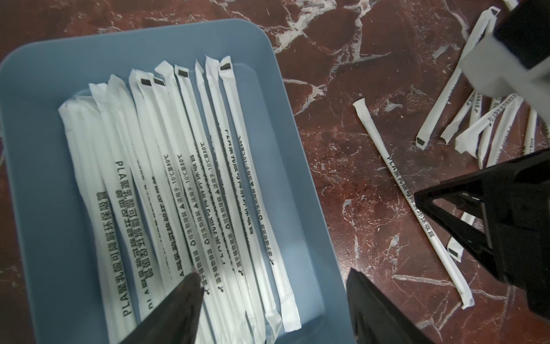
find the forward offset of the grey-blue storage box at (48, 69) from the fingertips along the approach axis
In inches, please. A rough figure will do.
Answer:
4 inches
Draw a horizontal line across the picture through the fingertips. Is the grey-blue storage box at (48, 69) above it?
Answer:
Yes
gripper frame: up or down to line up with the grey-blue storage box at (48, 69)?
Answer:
Up
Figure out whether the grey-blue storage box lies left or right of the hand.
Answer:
Left
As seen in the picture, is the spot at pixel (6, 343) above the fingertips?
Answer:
No
